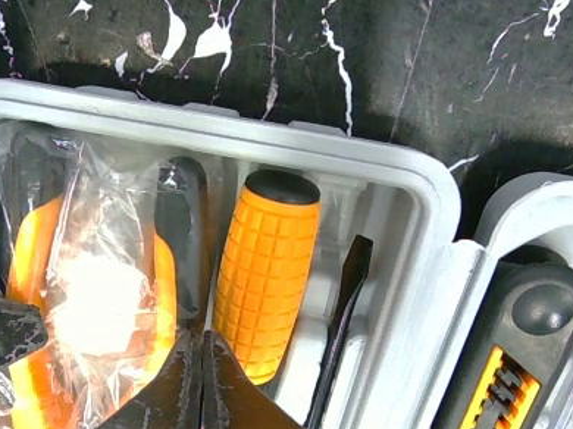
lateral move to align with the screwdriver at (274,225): right: 0.017 m
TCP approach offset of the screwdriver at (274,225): 0.015 m
